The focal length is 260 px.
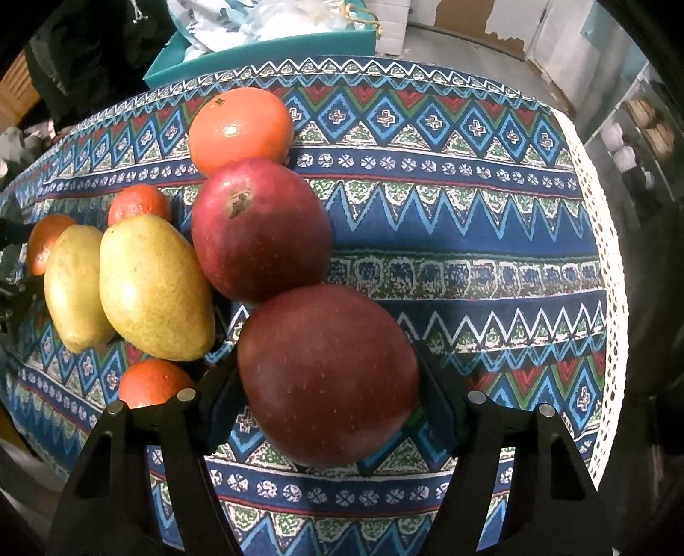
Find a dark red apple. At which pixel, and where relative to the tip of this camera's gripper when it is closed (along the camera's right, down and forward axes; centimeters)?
(327, 377), offset (-0.2, -0.8, -5.9)

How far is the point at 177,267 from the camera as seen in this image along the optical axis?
0.10 m

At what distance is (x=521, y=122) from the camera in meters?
0.15

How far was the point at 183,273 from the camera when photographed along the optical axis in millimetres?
105

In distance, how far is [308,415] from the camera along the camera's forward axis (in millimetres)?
69

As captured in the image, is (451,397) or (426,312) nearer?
(451,397)

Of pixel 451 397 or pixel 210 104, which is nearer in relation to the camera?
pixel 451 397

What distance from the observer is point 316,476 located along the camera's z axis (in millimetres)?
111

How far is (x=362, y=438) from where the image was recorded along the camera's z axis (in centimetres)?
7.2

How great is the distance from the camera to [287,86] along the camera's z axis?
0.17 m

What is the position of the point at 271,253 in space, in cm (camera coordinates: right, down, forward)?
(-2.3, -0.9, 10.0)

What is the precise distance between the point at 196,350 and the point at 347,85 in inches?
8.13

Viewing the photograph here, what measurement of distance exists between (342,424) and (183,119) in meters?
0.24

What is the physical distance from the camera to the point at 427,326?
0.13 m

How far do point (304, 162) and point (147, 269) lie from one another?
0.392ft

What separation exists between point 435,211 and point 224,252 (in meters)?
0.12

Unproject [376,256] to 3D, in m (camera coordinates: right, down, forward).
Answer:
(0.026, -0.012, 0.148)

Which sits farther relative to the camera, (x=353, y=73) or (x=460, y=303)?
(x=353, y=73)
